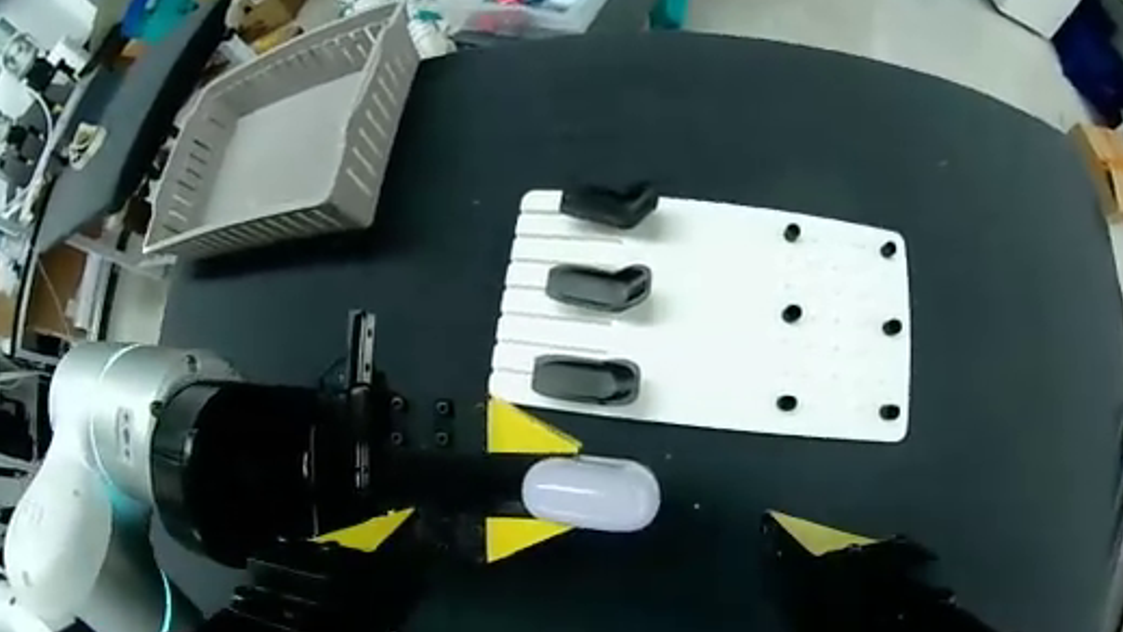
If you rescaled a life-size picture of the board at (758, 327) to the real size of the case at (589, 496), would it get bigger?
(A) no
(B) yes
(A)
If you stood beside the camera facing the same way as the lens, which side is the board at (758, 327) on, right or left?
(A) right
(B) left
(A)
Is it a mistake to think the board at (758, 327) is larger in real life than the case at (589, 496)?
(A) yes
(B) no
(B)
